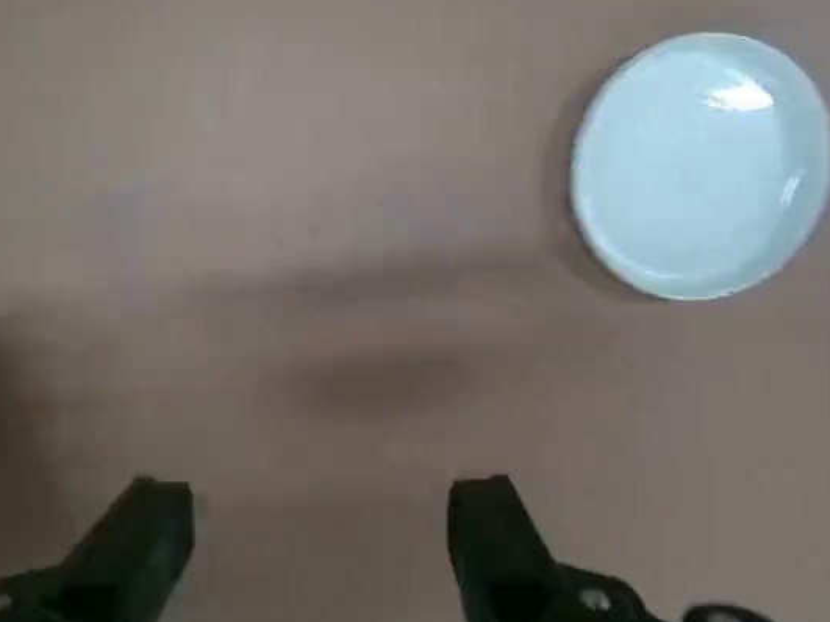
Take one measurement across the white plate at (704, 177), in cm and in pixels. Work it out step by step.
Real span ≈ 18.7 cm
Opposite edges: (701, 33), (701, 297)
Apparent span = 297 − 33 = 264 px
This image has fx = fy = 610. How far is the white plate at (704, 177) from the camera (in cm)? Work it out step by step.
Distance = focal length × real span ÷ apparent span = 610 × 18.7 ÷ 264 = 43.2 cm
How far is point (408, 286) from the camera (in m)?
0.448
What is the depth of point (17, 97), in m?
0.414
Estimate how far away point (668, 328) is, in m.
0.463
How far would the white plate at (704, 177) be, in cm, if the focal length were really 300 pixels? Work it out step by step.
Distance = focal length × real span ÷ apparent span = 300 × 18.7 ÷ 264 = 21.2 cm
